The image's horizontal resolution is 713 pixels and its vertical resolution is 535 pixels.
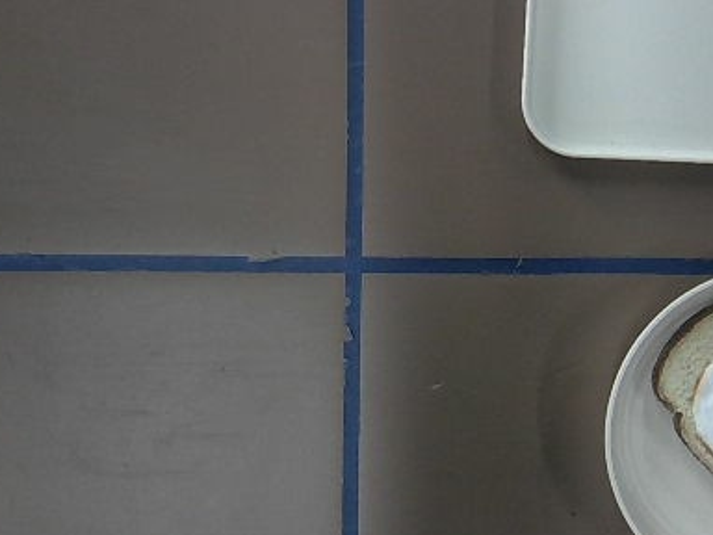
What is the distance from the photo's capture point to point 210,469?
53.1 cm

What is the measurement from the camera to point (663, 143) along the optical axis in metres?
0.519

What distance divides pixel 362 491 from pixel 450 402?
0.252ft

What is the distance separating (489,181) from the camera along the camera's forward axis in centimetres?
52.4

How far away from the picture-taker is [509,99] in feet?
1.713

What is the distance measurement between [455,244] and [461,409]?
0.101 meters

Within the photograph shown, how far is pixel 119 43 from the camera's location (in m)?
0.525

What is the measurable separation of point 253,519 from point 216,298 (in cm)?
13.8

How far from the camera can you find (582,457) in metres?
0.527

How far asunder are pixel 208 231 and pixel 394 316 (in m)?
0.125

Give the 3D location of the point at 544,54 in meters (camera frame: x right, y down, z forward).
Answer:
(0.114, -0.128, 0.519)

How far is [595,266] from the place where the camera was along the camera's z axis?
0.524m

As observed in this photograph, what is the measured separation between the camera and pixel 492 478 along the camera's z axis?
528 millimetres

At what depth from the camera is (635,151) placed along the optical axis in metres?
0.515

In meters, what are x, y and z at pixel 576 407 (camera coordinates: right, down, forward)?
(0.135, 0.086, 0.526)

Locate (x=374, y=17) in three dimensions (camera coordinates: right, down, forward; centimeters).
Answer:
(1.1, -15.1, 52.2)

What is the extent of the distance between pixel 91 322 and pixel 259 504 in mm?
152

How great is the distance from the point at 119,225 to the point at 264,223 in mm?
89
